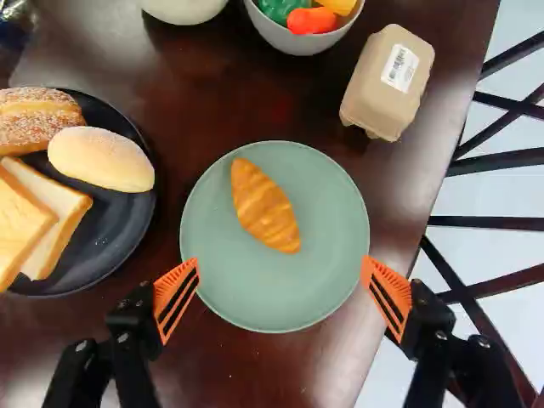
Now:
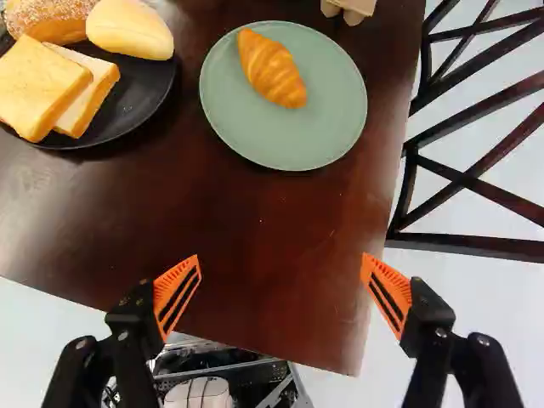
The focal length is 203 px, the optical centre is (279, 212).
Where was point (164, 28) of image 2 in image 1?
[142, 167]
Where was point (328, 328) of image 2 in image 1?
out of view
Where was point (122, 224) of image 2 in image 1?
hidden
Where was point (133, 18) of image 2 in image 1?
[102, 161]
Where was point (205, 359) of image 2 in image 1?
hidden
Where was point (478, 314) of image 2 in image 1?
hidden
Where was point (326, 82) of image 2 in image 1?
[328, 218]
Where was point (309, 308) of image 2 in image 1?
out of view
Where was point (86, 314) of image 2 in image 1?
hidden
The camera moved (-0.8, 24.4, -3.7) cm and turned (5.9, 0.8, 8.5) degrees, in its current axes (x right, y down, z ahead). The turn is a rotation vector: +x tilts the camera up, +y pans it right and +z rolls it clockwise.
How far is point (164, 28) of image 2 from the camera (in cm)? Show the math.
In image 1: (142, 167)
Lens distortion: small
Corrected for the turn = (142, 167) rotated by (-5.9, -0.8, -8.5) degrees = (136, 209)
Disparity in y = 209 − 28 = 181 px
Pixels from centre = 209 − 212 = -3 px
Depth = (focal length × move down − pixels from centre × move ahead) ÷ disparity = (203 × 24.4 − (-3) × (-3.7)) ÷ 181 = (4953.2 − 11.1) ÷ 181 = 4942.1 ÷ 181 = 27.3 cm
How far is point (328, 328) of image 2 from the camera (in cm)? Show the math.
In image 1: out of view, so can't triangulate
Estimated depth ≈ 27.3 cm
